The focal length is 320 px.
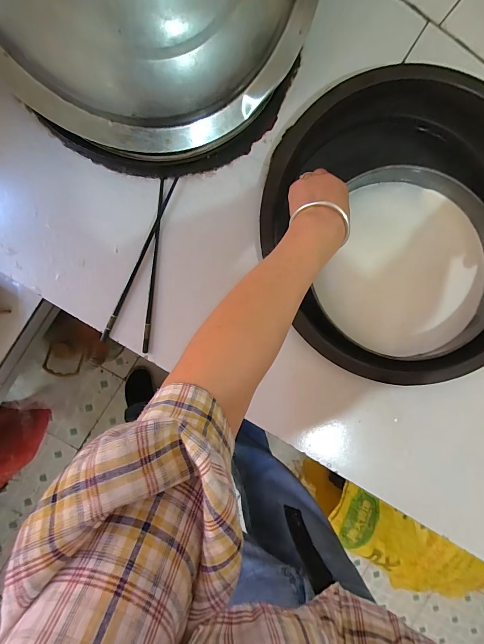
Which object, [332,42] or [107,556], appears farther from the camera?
[332,42]

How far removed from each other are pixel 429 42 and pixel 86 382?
46.23 inches

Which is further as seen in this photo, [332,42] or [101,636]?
[332,42]

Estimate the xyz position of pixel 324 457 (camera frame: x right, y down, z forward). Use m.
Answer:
(0.116, 0.191, 0.456)

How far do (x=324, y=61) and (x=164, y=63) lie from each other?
0.725 feet

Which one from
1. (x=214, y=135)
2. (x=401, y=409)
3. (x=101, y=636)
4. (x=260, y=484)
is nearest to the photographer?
(x=101, y=636)

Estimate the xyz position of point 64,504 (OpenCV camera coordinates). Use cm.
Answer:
(-8.2, 8.5, 15.0)

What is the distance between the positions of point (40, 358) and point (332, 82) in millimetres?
912

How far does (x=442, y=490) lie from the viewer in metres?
0.487

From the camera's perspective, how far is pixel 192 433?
163mm

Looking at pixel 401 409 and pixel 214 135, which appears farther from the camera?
pixel 401 409

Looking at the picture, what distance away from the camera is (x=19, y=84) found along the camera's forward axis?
0.360 m

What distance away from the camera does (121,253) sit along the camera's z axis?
426mm

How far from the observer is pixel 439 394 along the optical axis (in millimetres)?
468

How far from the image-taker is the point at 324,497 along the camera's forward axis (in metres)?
1.089

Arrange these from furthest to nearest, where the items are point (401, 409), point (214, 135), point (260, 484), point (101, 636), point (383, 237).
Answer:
1. point (260, 484)
2. point (383, 237)
3. point (401, 409)
4. point (214, 135)
5. point (101, 636)

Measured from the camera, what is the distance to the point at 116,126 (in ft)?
1.288

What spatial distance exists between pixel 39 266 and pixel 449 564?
139.2 cm

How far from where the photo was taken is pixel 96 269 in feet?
1.396

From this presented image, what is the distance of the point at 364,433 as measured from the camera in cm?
46.2

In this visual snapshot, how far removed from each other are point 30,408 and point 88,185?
0.813 metres

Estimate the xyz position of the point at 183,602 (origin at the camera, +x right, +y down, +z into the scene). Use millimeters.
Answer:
(-29, 138, 159)

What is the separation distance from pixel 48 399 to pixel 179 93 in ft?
3.151
